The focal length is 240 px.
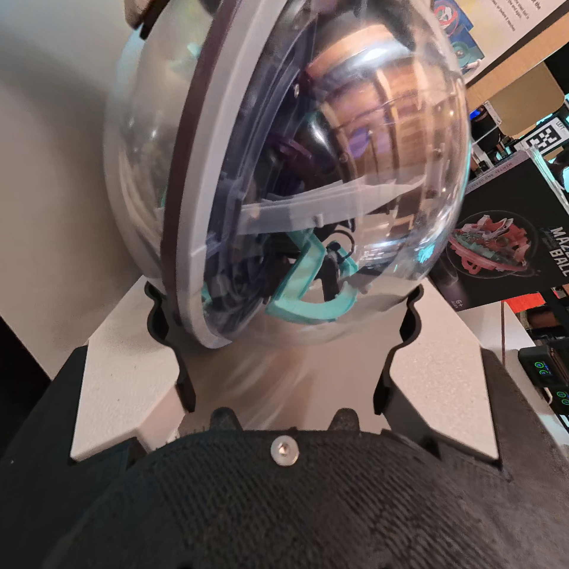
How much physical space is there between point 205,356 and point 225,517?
11.9cm

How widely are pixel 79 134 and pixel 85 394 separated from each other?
0.18 metres

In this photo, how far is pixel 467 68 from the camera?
35.9 centimetres

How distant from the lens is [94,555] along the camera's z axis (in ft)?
0.12

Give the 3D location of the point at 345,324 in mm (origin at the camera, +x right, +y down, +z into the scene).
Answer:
(26, 17, 103)

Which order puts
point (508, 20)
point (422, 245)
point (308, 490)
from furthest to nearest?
point (508, 20) > point (422, 245) > point (308, 490)

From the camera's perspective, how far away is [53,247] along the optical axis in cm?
13.0

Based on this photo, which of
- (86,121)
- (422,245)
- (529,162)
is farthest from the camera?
(529,162)

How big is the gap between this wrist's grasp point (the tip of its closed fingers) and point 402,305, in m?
0.23

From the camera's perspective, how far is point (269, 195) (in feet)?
0.22

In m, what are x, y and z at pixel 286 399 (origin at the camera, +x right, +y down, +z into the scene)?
(0.001, 0.083, 0.173)

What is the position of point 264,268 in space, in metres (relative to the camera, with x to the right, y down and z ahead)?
(-0.006, -0.005, 0.078)

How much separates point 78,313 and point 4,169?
0.09 m

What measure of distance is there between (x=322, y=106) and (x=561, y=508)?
0.336ft

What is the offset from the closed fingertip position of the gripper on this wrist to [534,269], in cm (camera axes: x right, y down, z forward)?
(32.8, -0.5, 16.1)

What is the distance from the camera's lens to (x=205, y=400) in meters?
0.14

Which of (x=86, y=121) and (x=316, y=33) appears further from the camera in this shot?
(x=86, y=121)

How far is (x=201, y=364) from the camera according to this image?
0.15 m

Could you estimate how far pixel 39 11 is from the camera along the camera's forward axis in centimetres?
17.6

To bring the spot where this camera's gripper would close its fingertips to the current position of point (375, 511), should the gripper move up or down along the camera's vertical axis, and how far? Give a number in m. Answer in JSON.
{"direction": "down", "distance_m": 0.054}

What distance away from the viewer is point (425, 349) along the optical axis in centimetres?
7.8

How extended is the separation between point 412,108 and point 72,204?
0.18m

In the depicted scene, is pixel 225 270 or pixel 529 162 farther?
pixel 529 162

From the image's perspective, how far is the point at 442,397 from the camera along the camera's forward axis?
6.4cm

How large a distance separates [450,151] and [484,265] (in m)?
0.35

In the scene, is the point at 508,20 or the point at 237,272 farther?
the point at 508,20

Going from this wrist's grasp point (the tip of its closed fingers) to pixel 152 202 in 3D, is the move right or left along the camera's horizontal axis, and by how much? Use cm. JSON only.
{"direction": "left", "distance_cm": 4.0}
